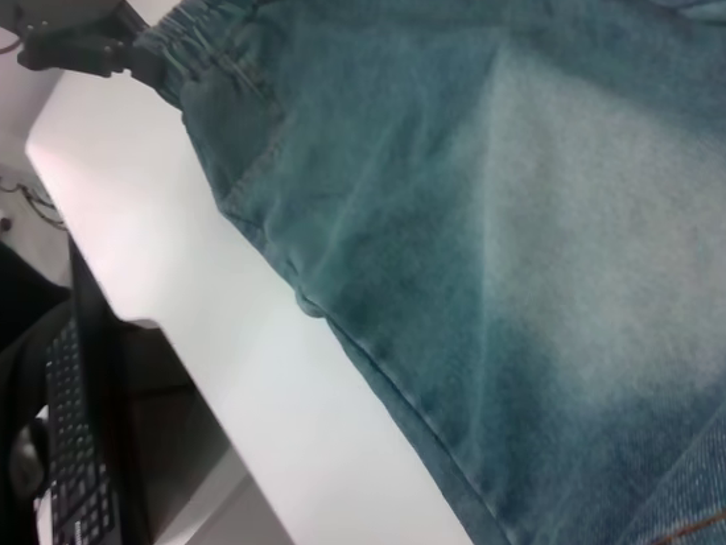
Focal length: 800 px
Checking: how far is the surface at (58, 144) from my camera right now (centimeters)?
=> 77.1 centimetres
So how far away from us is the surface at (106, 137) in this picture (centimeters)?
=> 69.1 centimetres
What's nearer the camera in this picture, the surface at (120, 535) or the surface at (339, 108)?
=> the surface at (339, 108)
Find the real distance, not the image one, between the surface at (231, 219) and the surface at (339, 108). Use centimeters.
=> 9.8 centimetres
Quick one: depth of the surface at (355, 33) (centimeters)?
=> 46.1 centimetres
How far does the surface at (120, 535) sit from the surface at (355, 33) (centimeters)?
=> 55.4 centimetres
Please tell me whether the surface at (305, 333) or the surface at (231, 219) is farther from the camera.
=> the surface at (231, 219)
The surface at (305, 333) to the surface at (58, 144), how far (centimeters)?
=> 47.6 centimetres
